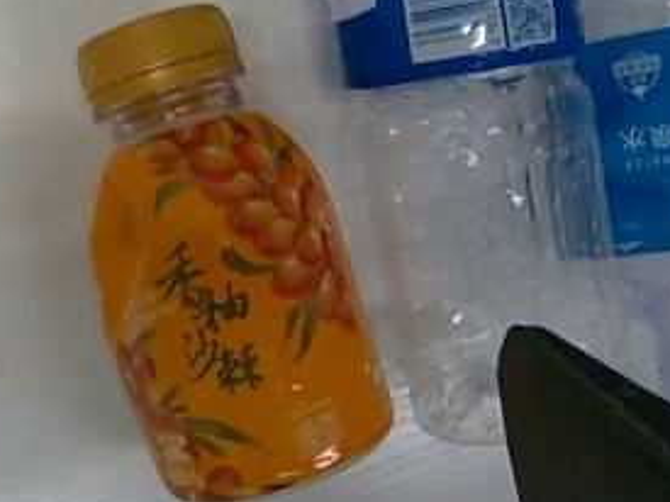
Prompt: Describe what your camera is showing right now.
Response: An orange bottle with a gold cap and pictures of berries lies on a pale surface beside clear plastic bottles with blue labels, with a dark gripper finger at the lower right.

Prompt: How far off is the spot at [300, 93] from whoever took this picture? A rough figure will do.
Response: approximately 28cm

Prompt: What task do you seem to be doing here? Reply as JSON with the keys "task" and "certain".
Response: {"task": "possibly picking up or sorting bottles", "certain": false}

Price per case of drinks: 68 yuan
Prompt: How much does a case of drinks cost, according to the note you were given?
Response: A case of drinks costs 68 yuan.

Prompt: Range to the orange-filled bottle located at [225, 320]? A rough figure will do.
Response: approximately 22cm

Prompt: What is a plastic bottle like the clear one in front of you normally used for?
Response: It is normally used for holding water or another drink.

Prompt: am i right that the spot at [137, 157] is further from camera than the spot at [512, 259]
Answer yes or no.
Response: no

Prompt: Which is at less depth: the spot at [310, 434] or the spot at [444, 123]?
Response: the spot at [310, 434]

